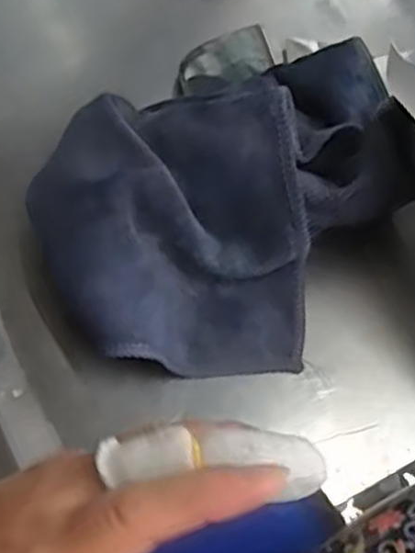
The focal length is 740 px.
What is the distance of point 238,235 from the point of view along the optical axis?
365 millimetres

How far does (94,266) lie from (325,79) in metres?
0.165

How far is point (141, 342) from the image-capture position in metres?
0.330

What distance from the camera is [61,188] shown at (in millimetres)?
362

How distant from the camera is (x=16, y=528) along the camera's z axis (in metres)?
0.231

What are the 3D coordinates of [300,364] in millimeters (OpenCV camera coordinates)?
(46, 43, 362)

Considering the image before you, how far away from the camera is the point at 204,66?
0.437 meters

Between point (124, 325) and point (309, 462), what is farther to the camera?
point (124, 325)

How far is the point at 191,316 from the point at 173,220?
0.163ft

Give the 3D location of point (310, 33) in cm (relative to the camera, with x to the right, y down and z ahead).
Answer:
(6.4, -15.0, 46.3)

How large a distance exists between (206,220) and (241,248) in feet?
0.073

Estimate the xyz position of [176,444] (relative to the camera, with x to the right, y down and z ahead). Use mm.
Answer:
(-10, 54, 235)

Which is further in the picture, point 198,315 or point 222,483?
point 198,315

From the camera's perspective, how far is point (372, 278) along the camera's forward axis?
392mm

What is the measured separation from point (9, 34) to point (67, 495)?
1.963 feet

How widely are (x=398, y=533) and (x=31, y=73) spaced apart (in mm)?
666

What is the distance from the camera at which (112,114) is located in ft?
1.240

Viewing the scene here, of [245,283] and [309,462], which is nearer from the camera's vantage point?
[309,462]

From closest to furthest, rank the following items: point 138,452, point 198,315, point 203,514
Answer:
1. point 203,514
2. point 138,452
3. point 198,315

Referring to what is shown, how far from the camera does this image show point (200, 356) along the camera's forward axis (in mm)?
366

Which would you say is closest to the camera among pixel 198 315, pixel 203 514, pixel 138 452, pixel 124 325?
pixel 203 514

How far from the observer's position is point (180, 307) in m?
0.366

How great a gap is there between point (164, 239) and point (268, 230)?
51 millimetres
